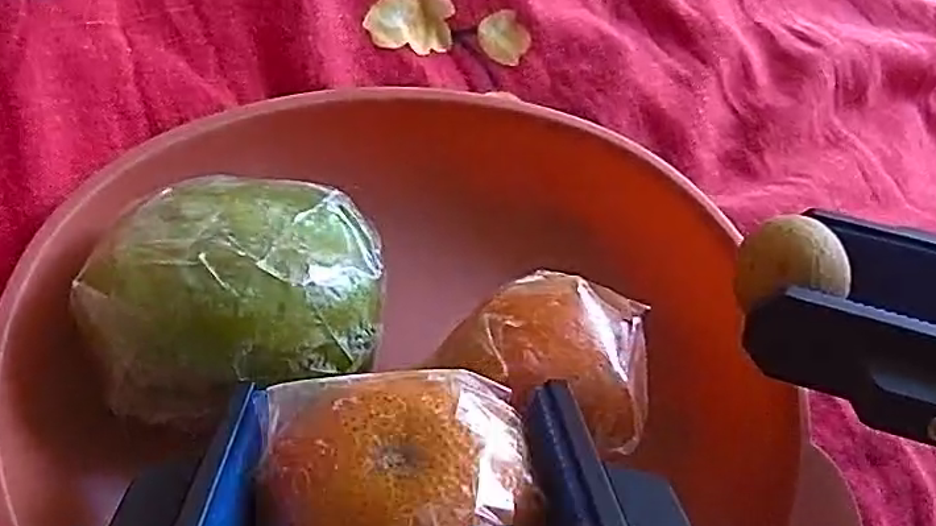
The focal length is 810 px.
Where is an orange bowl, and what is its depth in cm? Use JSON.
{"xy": [758, 411], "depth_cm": 15.5}
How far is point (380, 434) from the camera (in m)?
0.099
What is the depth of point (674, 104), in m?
0.207
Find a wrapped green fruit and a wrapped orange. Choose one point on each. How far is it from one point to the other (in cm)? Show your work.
Wrapped green fruit: at (231, 285), depth ≈ 12.5 cm
Wrapped orange: at (559, 353), depth ≈ 12.9 cm
Difference across the image ≈ 5.4 cm
Depth difference = 12.9 − 12.5 = 0.4 cm
Total distance = √(difference across the image² + depth difference²) = √(5.4² + 0.4²) = 5.4 cm
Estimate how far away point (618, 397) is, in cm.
12.8
